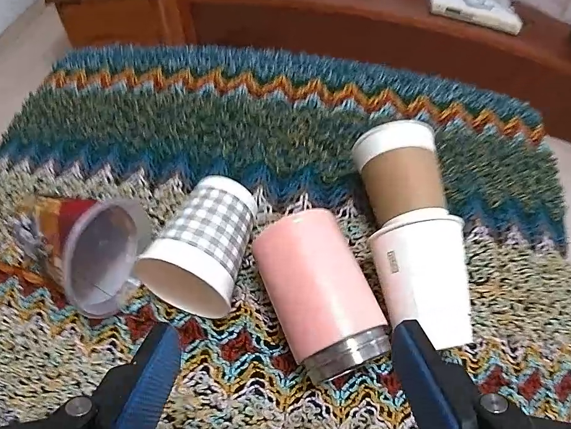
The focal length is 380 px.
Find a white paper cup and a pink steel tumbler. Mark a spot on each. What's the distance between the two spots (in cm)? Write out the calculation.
White paper cup: pixel (425, 280), depth: about 22.7 cm
Pink steel tumbler: pixel (320, 286), depth: about 22.8 cm
Gap across the image: about 6.6 cm
Depth gap = 22.8 - 22.7 = 0.1 cm
Distance = sqrt(gap across the image^2 + depth gap^2) = sqrt(6.6^2 + 0.1^2) = 6.6 cm
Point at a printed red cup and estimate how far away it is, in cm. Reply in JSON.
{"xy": [84, 249], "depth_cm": 23.2}
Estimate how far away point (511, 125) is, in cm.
37.1
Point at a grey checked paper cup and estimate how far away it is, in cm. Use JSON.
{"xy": [202, 249], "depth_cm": 23.3}
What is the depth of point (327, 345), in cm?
21.2
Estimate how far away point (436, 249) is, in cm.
22.9
